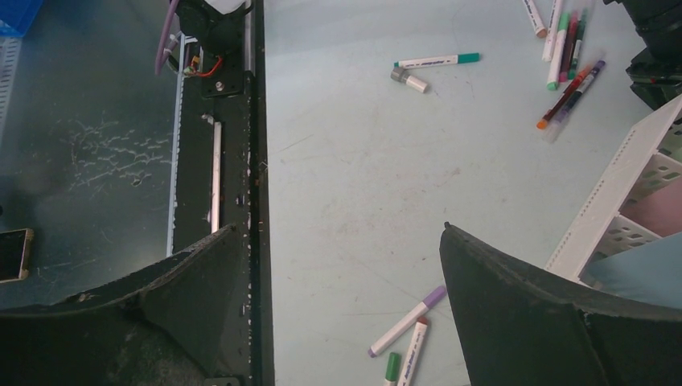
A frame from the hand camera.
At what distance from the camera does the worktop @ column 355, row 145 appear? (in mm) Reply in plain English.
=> The range from the camera to the worktop @ column 355, row 145 is 505 mm.
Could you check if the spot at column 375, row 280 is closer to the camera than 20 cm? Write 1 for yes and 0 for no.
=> 0
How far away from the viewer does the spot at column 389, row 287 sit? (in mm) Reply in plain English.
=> Along the camera's viewing axis, the spot at column 389, row 287 is 448 mm out.
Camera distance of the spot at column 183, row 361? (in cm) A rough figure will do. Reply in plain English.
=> The distance from the camera to the spot at column 183, row 361 is 9 cm.
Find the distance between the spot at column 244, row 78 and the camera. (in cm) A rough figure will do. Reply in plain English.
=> The depth of the spot at column 244, row 78 is 56 cm.
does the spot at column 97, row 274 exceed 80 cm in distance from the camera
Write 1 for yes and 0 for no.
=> 0
